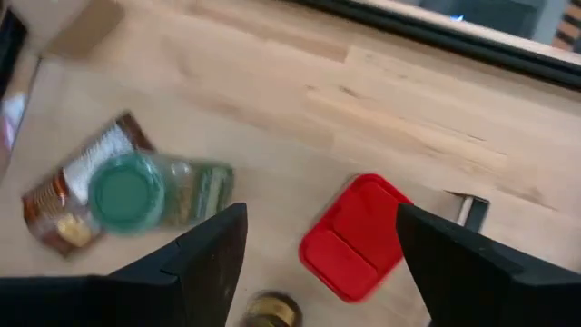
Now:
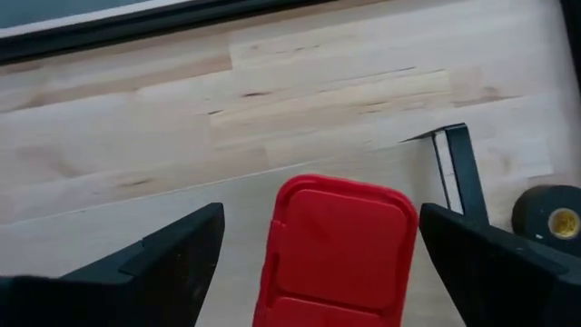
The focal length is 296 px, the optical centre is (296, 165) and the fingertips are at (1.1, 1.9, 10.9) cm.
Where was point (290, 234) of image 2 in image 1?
[354, 201]
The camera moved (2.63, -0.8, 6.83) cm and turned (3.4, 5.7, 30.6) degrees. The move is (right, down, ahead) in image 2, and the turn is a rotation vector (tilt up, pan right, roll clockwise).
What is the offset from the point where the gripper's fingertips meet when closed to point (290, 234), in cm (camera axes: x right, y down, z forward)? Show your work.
Match in image 1: (354, 201)
Lens distortion: small
With the camera's turn undone = (354, 201) rotated by (-3.4, -5.7, -30.6) degrees = (340, 191)
Shift in x = 340 - 290 = 50 px
Pixels from centre = 340 - 296 = 44 px
Depth = (focal length * move right - pixels from centre * move ahead) / shift = (296 * 2.63 - 44 * 6.83) / 50 = (778.48 - 300.52) / 50 = 477.96 / 50 = 9.6 cm
Right of the camera = (x - centre x) * depth / focal length = (290 - 296) * 9.6 / 296 = -0.2 cm
Down from the camera = (y - centre y) * depth / focal length = (234 - 165) * 9.6 / 296 = 2.2 cm
From the fingertips = (right, down, depth) - fingertips = (-0.2, 2.2, 9.6) - (1.1, 1.9, 10.9) = (-1.3, 0.3, -1.3) cm
Is that point where the fingertips would close? yes
